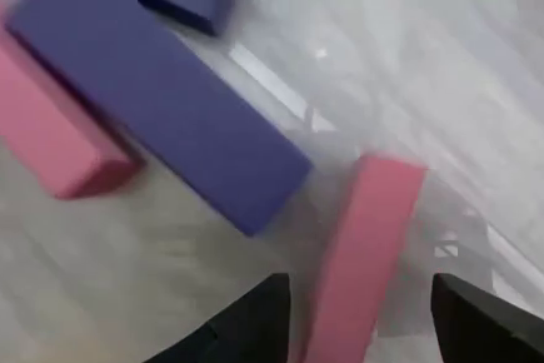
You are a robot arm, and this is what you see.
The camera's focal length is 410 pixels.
Operator: Looking at the wrist feed, should the fingers be moved up or down to point at the purple bar located at (168, 107)?
Robot: up
Operator: Along the line the hand is pointing, how far ahead of the fingertips does the purple bar located at (168, 107) lie? Measure in cm. Just the number.
Robot: 0.6
Operator: Can you tell me the distance from the gripper's fingers to the pink bar located at (354, 270)? Measure in cm. Just the number.
Robot: 1.0
